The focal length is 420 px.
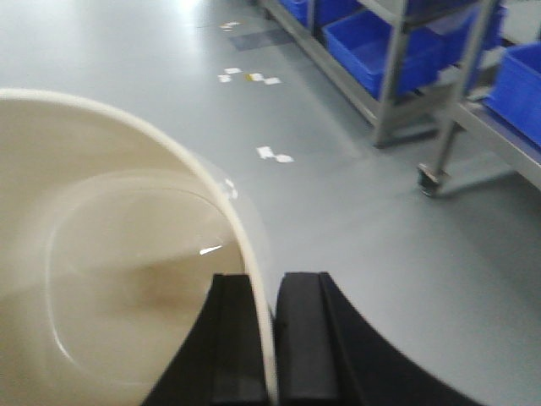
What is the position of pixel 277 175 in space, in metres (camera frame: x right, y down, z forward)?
(0.027, -0.047, 1.541)

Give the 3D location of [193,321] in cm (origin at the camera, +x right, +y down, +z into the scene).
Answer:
(-3.3, 5.8, 18.2)

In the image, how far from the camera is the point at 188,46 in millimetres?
2290

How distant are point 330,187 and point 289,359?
142.6 cm

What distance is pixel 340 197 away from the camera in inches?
57.63

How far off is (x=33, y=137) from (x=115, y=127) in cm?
3.4

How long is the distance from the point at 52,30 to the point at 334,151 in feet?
6.201

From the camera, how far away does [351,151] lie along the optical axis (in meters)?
1.630

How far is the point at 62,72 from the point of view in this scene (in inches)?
82.24

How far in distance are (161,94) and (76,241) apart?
185.6 centimetres

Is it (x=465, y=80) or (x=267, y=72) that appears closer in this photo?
(x=465, y=80)

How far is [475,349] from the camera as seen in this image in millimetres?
1089

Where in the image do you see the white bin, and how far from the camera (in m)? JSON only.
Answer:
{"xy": [110, 254], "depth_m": 0.182}

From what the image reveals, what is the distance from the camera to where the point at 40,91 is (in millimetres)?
138

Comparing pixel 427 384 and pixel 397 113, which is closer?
pixel 427 384

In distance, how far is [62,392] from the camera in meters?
0.171

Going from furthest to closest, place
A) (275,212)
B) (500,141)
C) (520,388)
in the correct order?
(275,212) > (500,141) > (520,388)

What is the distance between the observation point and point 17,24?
252.2cm
